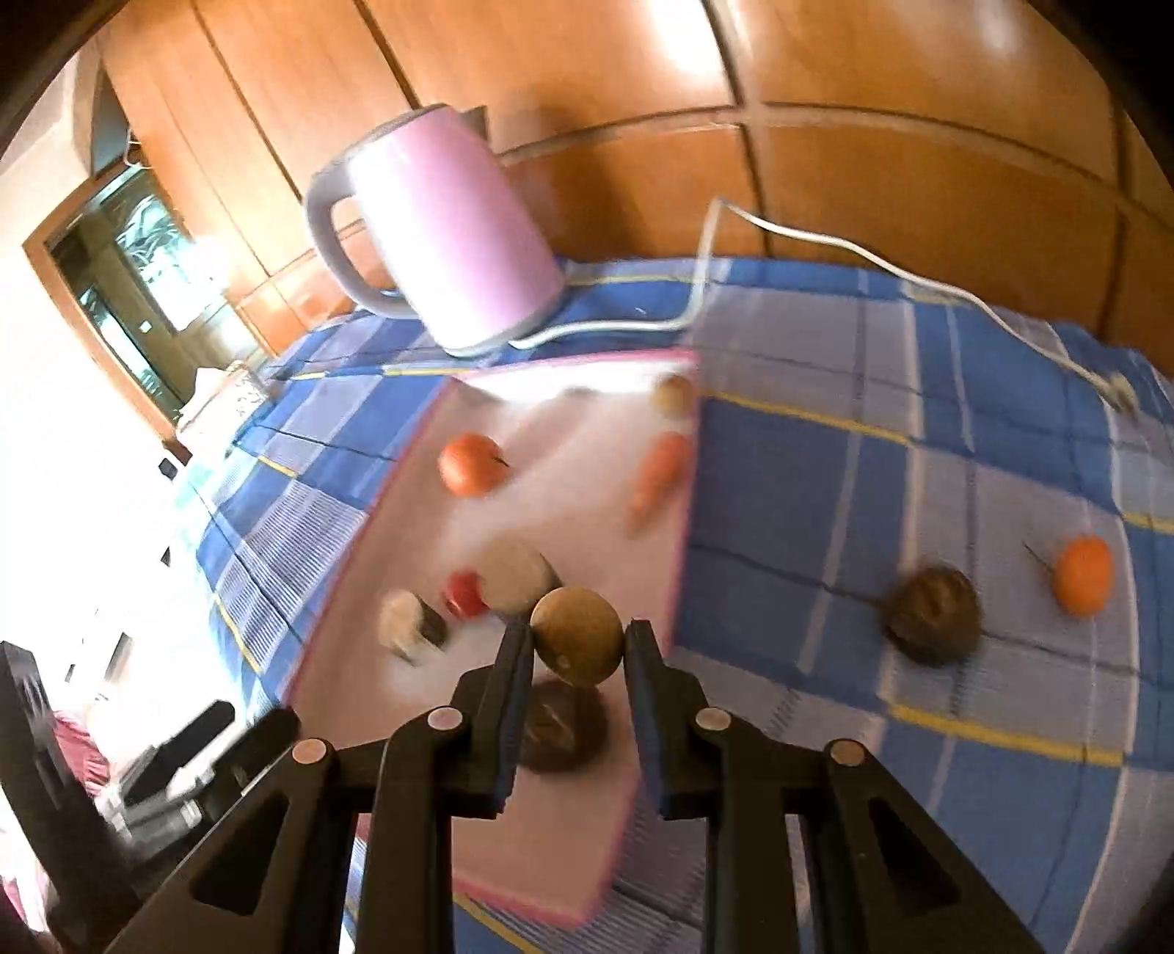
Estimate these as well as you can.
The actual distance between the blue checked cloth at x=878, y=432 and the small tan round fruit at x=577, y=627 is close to 21.8 centimetres.
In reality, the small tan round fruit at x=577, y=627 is 2.8 centimetres wide.
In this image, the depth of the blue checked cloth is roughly 21.9 centimetres.
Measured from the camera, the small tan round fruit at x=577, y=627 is 11.6 centimetres away.
